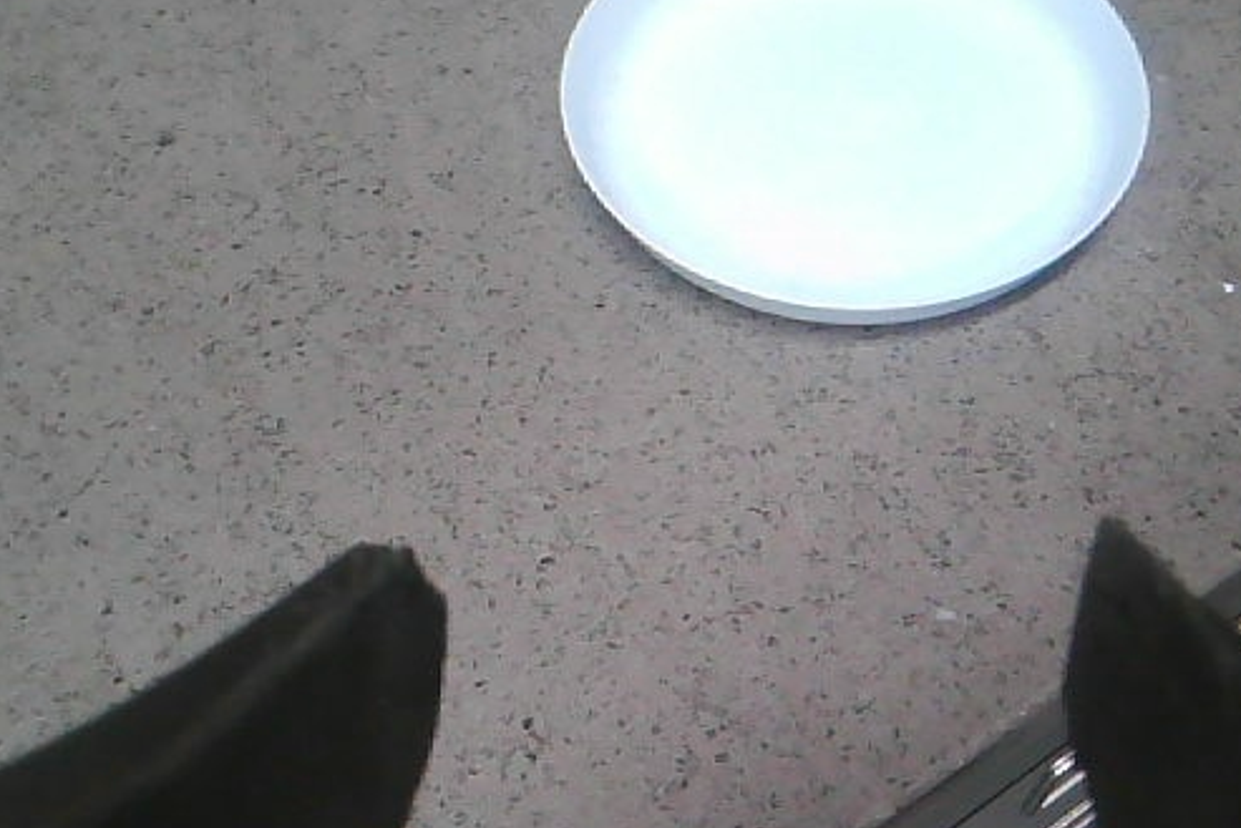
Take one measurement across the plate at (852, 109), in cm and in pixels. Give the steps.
True size ≈ 18.1 cm
Opposite edges: (562, 109), (1146, 109)
Size in pixels = 1146 - 562 = 584 px
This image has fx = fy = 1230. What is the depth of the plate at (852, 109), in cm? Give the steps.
Depth = focal length × true size / size in pixels = 1230 × 18.1 / 584 = 38.1 cm
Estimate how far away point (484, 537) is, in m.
0.321
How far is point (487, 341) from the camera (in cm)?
35.6
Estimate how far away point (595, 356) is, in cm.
35.3
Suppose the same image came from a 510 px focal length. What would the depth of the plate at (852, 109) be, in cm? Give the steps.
Depth = focal length × true size / size in pixels = 510 × 18.1 / 584 = 15.8 cm
